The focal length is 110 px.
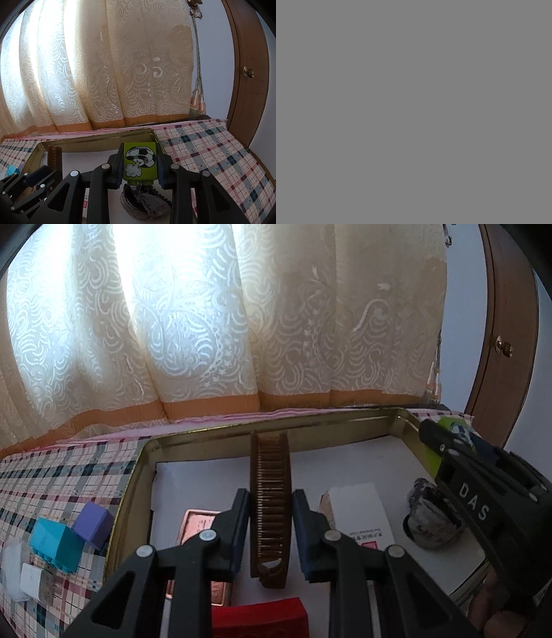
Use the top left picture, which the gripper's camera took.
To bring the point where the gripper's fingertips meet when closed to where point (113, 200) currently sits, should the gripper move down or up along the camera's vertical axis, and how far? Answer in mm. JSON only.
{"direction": "down", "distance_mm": 86}

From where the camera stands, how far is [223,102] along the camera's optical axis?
15.28 inches

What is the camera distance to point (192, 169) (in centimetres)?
16.3

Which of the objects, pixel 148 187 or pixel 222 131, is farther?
pixel 222 131

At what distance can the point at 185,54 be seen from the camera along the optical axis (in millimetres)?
216

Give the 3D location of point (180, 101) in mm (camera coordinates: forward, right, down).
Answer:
(290, 118, -51)

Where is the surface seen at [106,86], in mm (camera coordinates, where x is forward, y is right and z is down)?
(242, -81, -78)

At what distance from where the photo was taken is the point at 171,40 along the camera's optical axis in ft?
0.64

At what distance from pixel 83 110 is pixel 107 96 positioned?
0.09 meters

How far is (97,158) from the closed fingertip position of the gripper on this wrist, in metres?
0.12

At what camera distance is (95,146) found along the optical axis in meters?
0.21

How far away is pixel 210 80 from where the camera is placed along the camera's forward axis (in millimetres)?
325

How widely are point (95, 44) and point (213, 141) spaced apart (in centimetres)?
36.4

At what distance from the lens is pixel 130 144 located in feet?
0.34

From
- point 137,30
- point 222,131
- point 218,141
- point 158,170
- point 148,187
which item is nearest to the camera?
point 158,170

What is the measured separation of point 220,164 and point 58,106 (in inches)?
16.90

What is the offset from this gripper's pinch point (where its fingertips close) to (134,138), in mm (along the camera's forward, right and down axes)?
(85, -11, 4)

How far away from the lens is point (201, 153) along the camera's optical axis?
0.19 metres

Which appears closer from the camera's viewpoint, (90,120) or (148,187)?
(148,187)

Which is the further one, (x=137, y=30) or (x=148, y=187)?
(x=137, y=30)

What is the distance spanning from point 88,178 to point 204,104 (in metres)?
0.41

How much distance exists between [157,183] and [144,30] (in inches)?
11.81

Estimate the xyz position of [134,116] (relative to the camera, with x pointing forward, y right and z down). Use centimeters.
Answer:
(29.6, -1.4, -0.7)

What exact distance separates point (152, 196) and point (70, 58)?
0.32 metres

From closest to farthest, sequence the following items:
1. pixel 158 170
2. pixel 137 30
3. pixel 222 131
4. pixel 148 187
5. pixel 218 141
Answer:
pixel 158 170 → pixel 148 187 → pixel 137 30 → pixel 218 141 → pixel 222 131

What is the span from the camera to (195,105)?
334 millimetres

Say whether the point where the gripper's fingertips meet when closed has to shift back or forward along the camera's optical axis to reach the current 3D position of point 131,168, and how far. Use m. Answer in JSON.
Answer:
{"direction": "back", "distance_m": 0.041}
